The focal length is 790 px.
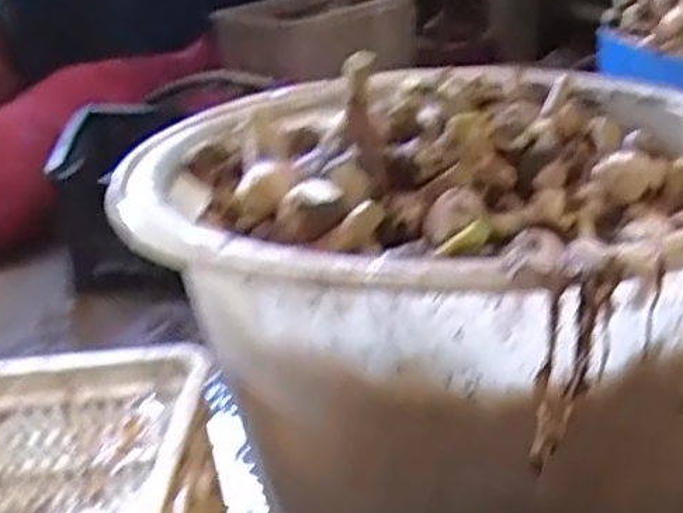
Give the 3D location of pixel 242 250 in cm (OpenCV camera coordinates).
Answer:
(-6.9, -0.3, 58.6)

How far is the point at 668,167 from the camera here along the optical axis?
32.43 inches

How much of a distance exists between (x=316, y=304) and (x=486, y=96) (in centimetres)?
52.0

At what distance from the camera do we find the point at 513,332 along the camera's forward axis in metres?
0.555

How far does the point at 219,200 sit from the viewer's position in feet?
2.746

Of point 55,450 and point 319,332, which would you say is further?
point 55,450

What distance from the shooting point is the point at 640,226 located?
29.92 inches

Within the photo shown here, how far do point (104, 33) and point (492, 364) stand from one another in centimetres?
182.6

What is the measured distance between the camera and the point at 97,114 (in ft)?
4.913

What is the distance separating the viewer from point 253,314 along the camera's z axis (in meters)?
0.629

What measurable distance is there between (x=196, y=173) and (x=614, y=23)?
0.665m

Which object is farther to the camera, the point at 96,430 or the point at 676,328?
the point at 96,430

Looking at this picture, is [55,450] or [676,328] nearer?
[676,328]

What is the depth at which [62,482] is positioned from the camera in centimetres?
81.6

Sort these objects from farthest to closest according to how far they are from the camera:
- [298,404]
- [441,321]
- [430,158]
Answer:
[430,158], [298,404], [441,321]

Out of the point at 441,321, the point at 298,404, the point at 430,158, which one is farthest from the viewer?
the point at 430,158

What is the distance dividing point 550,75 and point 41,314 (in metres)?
0.950

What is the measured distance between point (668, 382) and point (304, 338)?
0.307m

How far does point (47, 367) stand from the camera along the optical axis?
76.3cm

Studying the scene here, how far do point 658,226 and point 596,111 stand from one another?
0.789ft

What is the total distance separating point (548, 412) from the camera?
0.537m

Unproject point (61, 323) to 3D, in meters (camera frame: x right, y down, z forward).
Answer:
(-0.461, 0.117, 1.410)

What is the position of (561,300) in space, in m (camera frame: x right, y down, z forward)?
(0.147, 0.029, 0.513)
